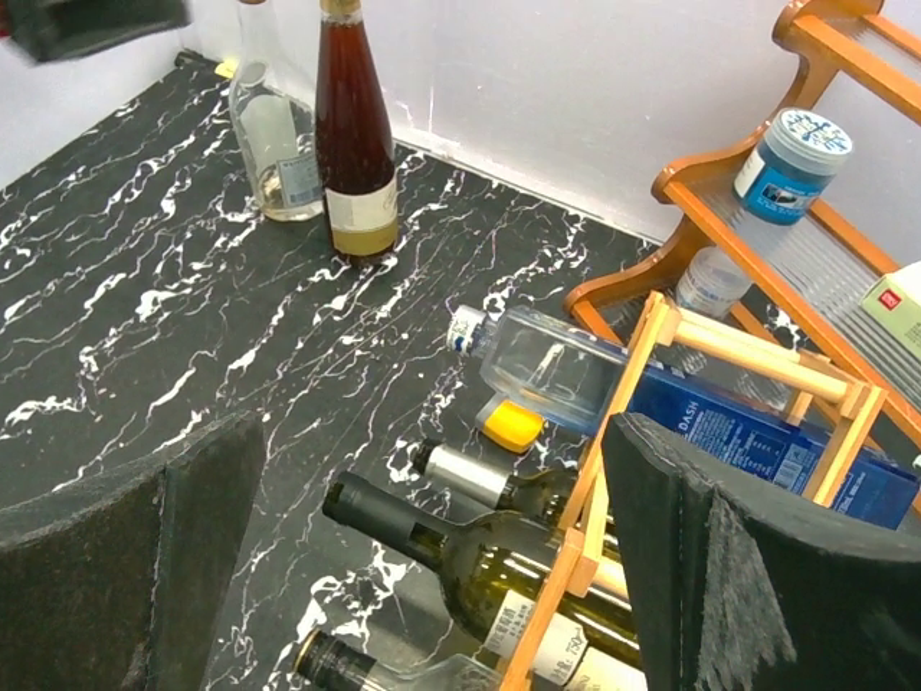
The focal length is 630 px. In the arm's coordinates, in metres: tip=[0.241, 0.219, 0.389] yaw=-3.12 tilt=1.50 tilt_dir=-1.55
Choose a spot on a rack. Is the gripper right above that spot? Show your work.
Rack: at (667, 324)
Going straight down, the gripper lands at: (436, 668)
Error right in the image ≈ 0.128 m
Error up in the image ≈ 0.145 m
Image right, in the arm's axes = (cos(yaw), sin(yaw)) = (cos(-3.12), sin(-3.12)) = (-1.000, -0.022)
Image up, in the arm's axes = (-sin(yaw), cos(yaw)) = (0.022, -1.000)
Move = error right × image right + error up × image up = 0.128 × (-1.000, -0.022) + 0.145 × (0.022, -1.000) = (-0.125, -0.148) m
Goal = tip + move = (0.241, 0.219) + (-0.125, -0.148) = (0.116, 0.071) m
Distance to move = √((-0.125)² + (-0.148)²) = 0.194 m
Lined up (within 0.02 m)? 0.194 ≥ 0.02, so no
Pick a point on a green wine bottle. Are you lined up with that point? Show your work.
Green wine bottle: at (531, 495)
Going straight down, the gripper lands at: (436, 668)
Error right in the image ≈ 0.064 m
Error up in the image ≈ 0.101 m
Image right, in the arm's axes = (cos(yaw), sin(yaw)) = (cos(-3.12), sin(-3.12)) = (-1.000, -0.022)
Image up, in the arm's axes = (-sin(yaw), cos(yaw)) = (0.022, -1.000)
Move = error right × image right + error up × image up = 0.064 × (-1.000, -0.022) + 0.101 × (0.022, -1.000) = (-0.062, -0.102) m
Goal = tip + move = (0.241, 0.219) + (-0.062, -0.102) = (0.179, 0.117) m
Distance to move = √((-0.062)² + (-0.102)²) = 0.119 m
Lined up (within 0.02 m)? 0.119 ≥ 0.02, so no
